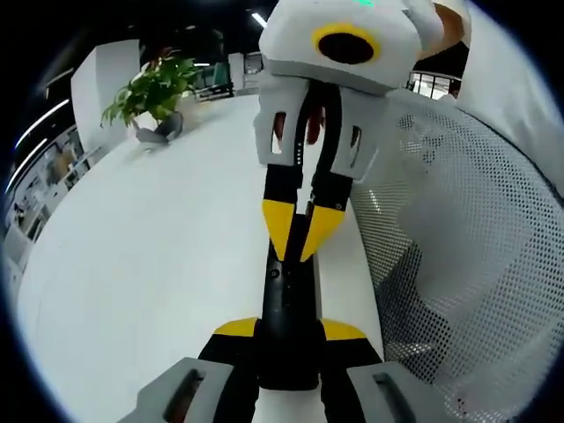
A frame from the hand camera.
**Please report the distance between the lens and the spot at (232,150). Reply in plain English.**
Roughly 338 millimeters from the viewpoint.

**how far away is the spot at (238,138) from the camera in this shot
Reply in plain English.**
The spot at (238,138) sits about 387 millimeters away.

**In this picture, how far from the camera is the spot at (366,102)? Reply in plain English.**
Approximately 90 millimeters.

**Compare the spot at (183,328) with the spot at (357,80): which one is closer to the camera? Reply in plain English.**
The spot at (357,80), I think.

